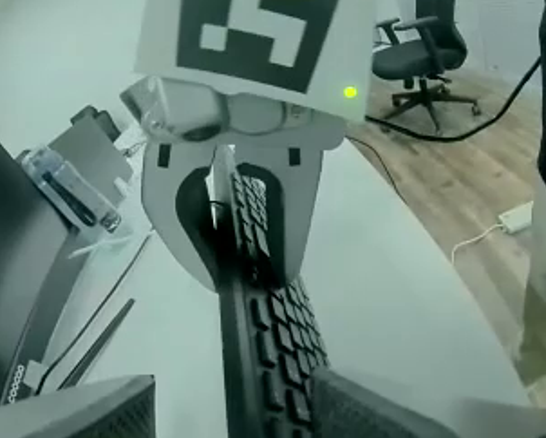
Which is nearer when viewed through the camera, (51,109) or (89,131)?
(89,131)

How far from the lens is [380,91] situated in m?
2.289

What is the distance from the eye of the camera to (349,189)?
36.5 centimetres

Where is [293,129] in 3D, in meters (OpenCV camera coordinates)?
(0.011, -0.046, 0.140)

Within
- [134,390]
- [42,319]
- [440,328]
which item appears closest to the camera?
[134,390]

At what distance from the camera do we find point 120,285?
41.3cm

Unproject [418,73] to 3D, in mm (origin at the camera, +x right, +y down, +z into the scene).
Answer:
(880, -865, 1478)

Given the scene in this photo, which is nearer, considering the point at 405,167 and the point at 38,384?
the point at 38,384

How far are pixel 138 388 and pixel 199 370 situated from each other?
18.6 cm

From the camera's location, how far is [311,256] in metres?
0.307

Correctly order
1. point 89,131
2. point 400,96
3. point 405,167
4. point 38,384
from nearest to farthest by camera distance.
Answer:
point 38,384 < point 89,131 < point 405,167 < point 400,96

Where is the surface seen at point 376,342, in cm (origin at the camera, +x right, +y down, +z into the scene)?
(8.8, 10.0, 20.9)

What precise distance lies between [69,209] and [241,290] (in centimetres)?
44.3

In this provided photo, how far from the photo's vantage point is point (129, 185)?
31.02 inches

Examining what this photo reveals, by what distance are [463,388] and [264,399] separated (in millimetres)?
153

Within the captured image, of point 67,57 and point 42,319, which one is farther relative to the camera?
point 67,57

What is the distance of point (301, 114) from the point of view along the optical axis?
0.135 m

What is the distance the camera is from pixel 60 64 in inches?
94.24

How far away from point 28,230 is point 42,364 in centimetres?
22.6

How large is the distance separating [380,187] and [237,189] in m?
0.204

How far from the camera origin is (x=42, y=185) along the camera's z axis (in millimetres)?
376

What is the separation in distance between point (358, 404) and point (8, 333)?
33.3 centimetres

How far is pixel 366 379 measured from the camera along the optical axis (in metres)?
0.094
